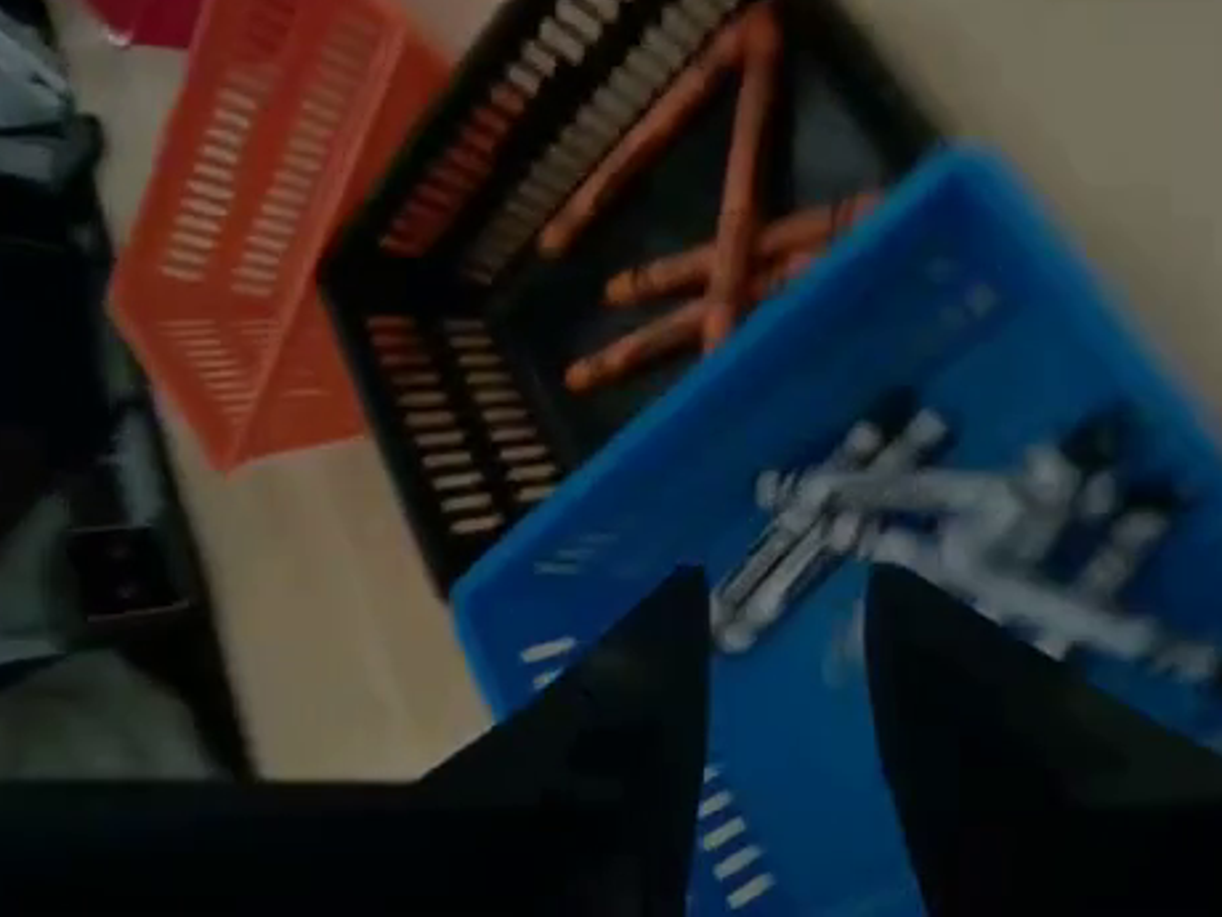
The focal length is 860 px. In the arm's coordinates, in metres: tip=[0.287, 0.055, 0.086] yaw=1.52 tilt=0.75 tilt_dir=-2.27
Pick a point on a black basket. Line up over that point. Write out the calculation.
Black basket: pixel (471, 317)
Spot straight below the gripper: (997, 558)
Gap right in the image ≈ -0.162 m
Gap up in the image ≈ 0.069 m
Image right, in the arm's axes = (cos(yaw), sin(yaw)) = (cos(1.52), sin(1.52)) = (0.051, 0.999)
Image up, in the arm's axes = (-sin(yaw), cos(yaw)) = (-0.999, 0.051)
Move = gap right × image right + gap up × image up = -0.162 × (0.051, 0.999) + 0.069 × (-0.999, 0.051) = (-0.077, -0.158) m
New position = tip + move = (0.287, 0.055) + (-0.077, -0.158) = (0.210, -0.103) m
Distance to move = √((-0.077)² + (-0.158)²) = 0.176 m
Lined up before moving (within 0.02 m)? 0.176 ≥ 0.02, so no
